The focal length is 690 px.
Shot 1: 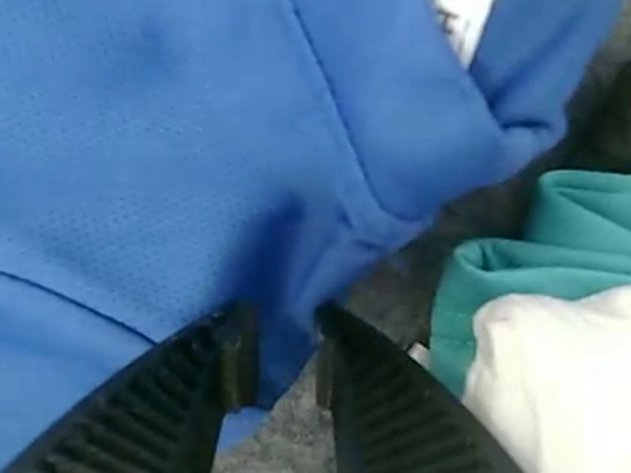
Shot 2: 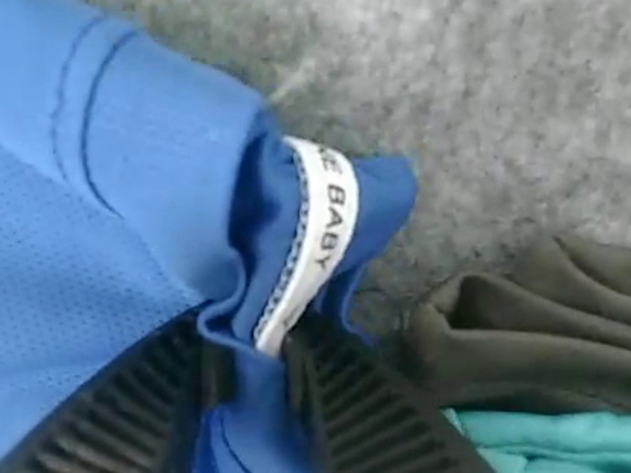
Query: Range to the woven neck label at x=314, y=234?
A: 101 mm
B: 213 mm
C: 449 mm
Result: A: 101 mm
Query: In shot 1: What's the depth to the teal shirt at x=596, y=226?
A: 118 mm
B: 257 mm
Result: A: 118 mm
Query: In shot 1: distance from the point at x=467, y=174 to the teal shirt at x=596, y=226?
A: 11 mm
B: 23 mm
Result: B: 23 mm
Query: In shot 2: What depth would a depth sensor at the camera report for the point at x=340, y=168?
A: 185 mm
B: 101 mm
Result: B: 101 mm
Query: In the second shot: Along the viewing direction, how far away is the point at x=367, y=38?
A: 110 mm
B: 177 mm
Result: A: 110 mm
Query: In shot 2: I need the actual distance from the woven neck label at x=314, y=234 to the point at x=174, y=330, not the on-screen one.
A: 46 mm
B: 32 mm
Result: B: 32 mm
